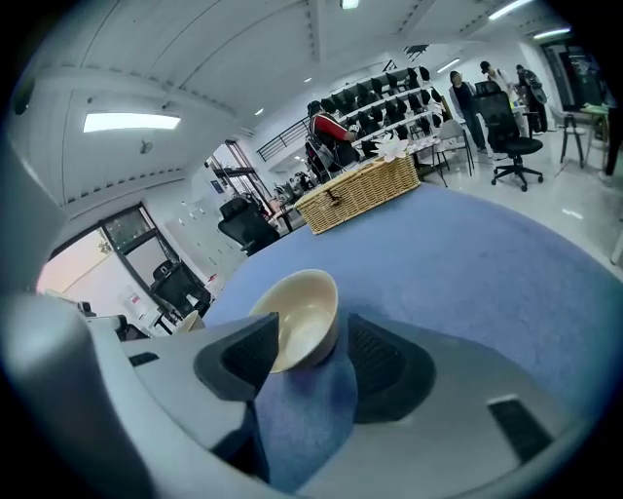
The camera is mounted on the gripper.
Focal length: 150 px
Question: Distance, the basket at (359, 193) to pixel (376, 262)? Tell me briefly.
Answer: Estimated: 0.6 ft.

Question: Is pixel (334, 148) in excess of 2 ft from the lens? True or false?
Answer: True.

Question: Is the basket at (359, 193) less than 0.46 ft from the camera? True or false?
Answer: False.

